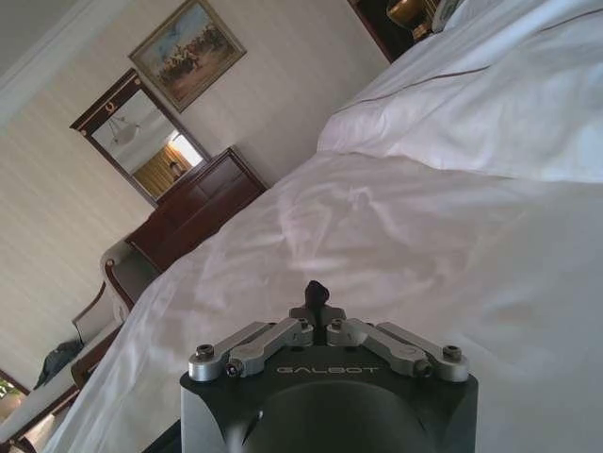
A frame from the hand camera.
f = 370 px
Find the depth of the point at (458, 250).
1.2 ft
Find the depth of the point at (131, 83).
10.3 ft
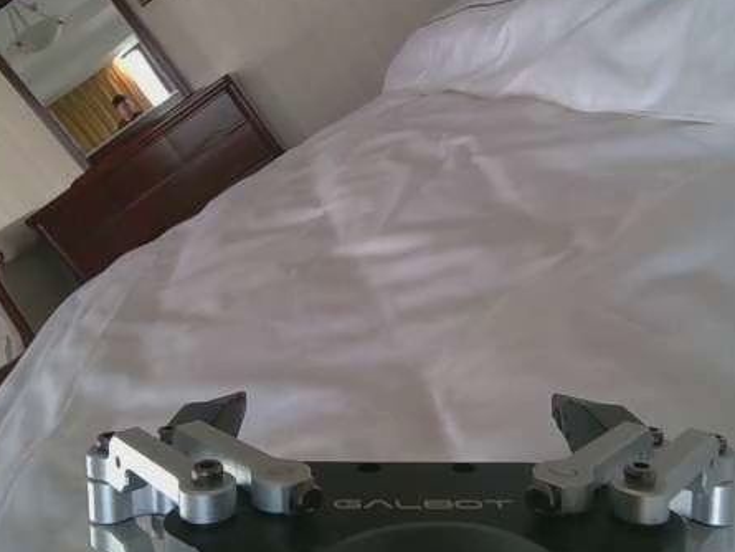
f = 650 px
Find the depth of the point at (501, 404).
1.0 ft
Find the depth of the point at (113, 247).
10.1 ft
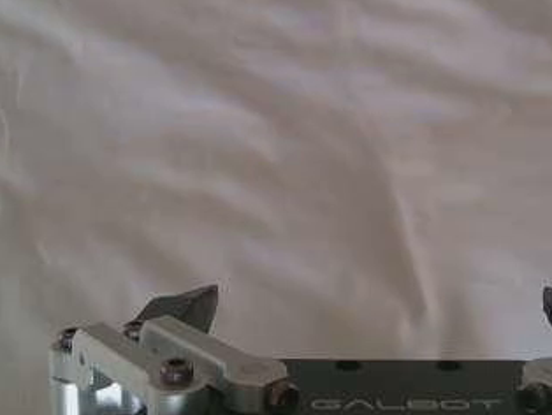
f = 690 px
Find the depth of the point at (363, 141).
1.2 ft
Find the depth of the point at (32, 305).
1.2 ft
